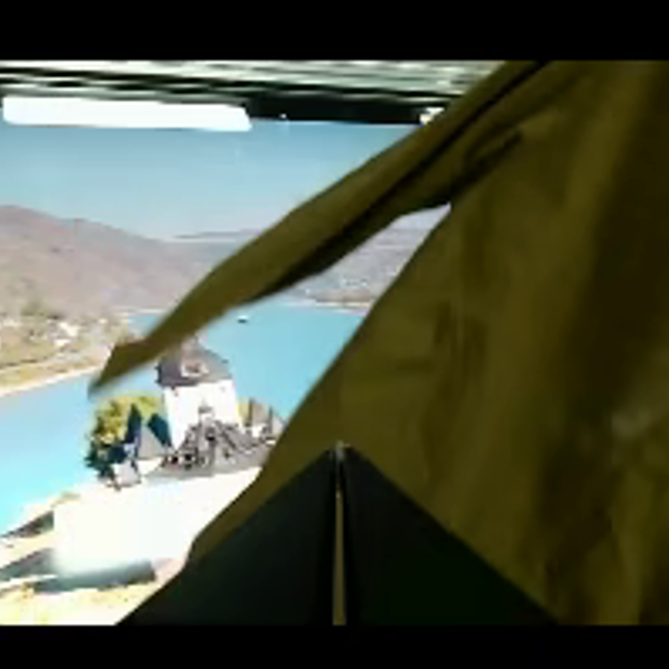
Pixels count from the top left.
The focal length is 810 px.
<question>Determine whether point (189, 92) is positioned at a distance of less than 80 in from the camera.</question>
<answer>Yes.</answer>
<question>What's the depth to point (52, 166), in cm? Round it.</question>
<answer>Maybe 80 cm.</answer>
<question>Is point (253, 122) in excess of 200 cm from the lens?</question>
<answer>No.</answer>
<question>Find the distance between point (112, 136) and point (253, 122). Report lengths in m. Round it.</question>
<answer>Around 0.17 m, point to point.</answer>
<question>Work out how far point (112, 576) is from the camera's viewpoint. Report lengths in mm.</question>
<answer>The depth is 604 mm.</answer>
